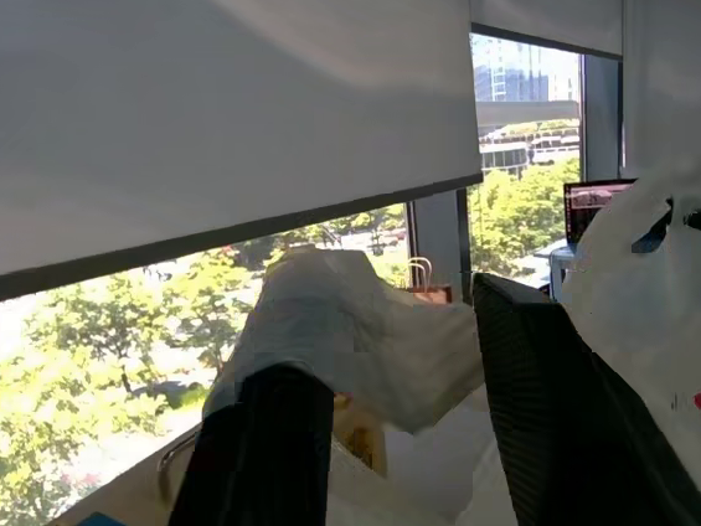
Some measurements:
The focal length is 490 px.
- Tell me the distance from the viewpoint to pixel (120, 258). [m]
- 0.62 m.
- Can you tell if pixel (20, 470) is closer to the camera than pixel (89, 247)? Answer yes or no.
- No.
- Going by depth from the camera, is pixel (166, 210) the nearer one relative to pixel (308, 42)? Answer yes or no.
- Yes.
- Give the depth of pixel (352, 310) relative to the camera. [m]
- 0.10 m.
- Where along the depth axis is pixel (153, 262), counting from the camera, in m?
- 0.65 m.
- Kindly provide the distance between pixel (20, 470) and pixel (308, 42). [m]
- 0.84 m.
